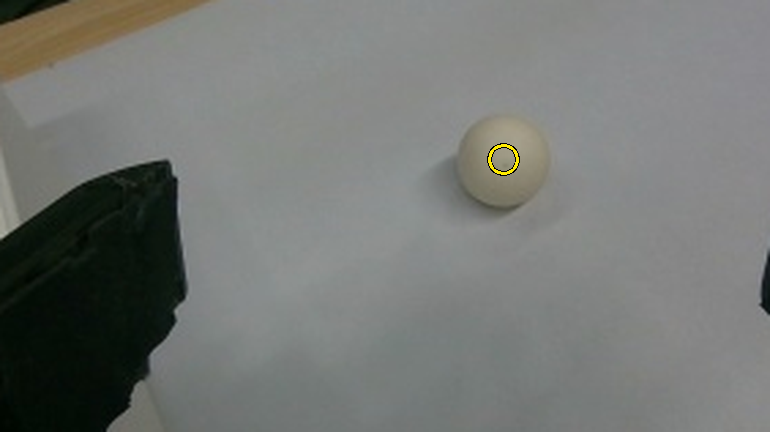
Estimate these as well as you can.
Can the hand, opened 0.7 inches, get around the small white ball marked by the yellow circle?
No.
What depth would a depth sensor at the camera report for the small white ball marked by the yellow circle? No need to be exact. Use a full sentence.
In this image, the depth of the small white ball marked by the yellow circle is roughly 10 inches.
